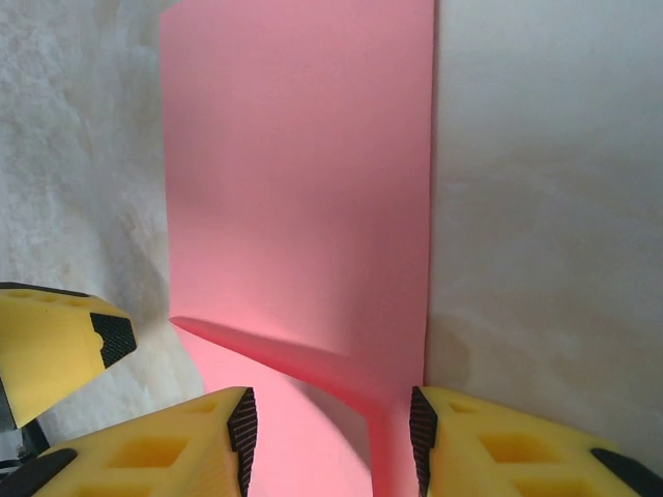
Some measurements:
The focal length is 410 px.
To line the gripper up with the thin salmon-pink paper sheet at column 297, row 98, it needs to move 10 millimetres to the left.
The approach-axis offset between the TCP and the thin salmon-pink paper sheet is 49 millimetres.
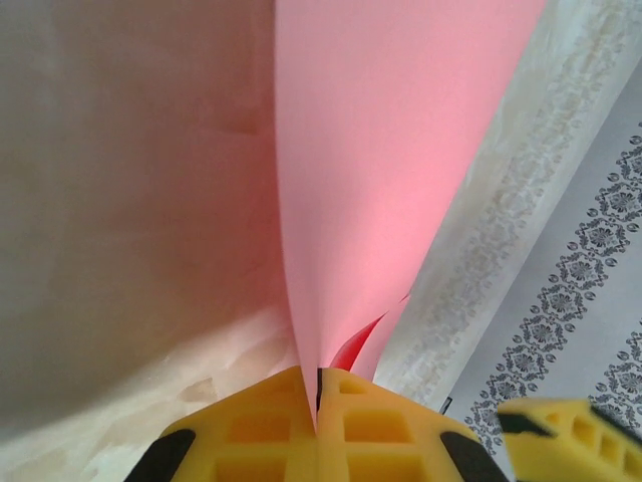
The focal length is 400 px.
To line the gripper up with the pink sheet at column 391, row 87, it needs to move 19 millimetres to the right.
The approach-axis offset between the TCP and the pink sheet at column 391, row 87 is 38 millimetres.
